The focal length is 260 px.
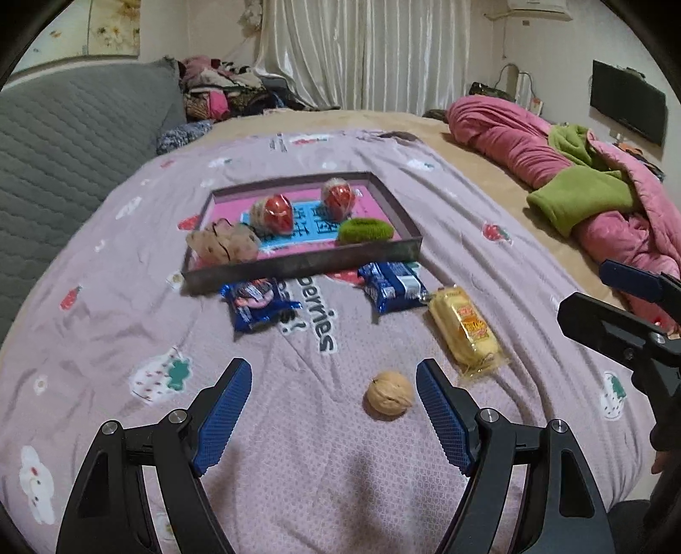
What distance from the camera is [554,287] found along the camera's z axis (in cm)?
28.3

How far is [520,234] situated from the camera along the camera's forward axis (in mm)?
389

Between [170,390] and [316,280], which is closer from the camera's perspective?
[170,390]

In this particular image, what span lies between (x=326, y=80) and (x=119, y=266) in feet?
8.50

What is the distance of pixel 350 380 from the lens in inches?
8.21

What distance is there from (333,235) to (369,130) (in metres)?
0.69

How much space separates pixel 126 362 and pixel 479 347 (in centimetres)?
34.6

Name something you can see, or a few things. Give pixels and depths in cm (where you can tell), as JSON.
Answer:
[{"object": "bedspread", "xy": [128, 324], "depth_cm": 23.8}, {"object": "pink quilt", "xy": [551, 154]}, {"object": "walnut", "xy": [388, 399], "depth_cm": 17.7}, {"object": "tray", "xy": [307, 264], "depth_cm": 30.6}, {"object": "yellow cake packet", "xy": [466, 333], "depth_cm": 20.7}, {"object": "grey headboard", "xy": [64, 141]}]

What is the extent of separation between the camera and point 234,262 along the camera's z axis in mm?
287

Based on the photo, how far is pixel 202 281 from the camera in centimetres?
28.7

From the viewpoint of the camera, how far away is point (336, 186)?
374 millimetres

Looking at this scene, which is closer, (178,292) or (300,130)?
(178,292)

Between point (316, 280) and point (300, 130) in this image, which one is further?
point (300, 130)

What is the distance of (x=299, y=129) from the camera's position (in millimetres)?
916

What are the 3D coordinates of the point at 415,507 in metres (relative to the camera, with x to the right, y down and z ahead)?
(0.055, 0.148, 0.129)

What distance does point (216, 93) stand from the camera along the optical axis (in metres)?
1.26

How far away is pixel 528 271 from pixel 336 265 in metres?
0.28

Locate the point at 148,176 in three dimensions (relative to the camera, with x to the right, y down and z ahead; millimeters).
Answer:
(-557, -343, 579)
